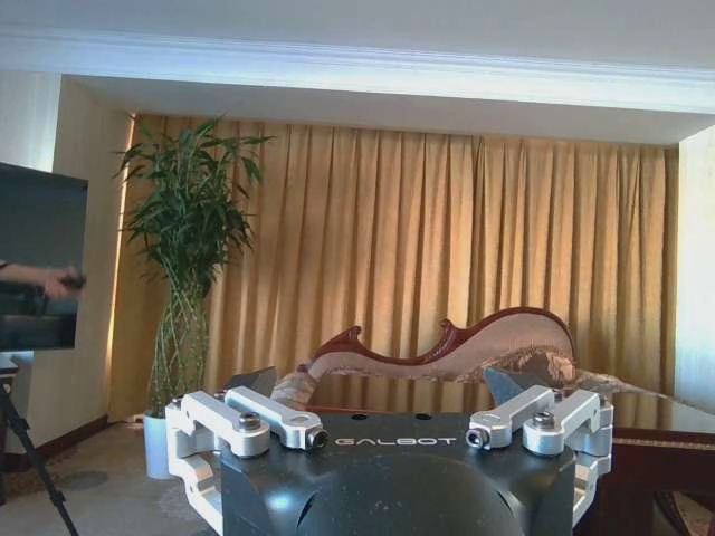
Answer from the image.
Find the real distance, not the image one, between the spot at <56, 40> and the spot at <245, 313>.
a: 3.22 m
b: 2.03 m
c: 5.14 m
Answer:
b
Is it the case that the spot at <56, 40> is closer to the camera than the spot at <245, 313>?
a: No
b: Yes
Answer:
b
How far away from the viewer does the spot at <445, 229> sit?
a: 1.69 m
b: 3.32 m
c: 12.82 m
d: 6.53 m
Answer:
b
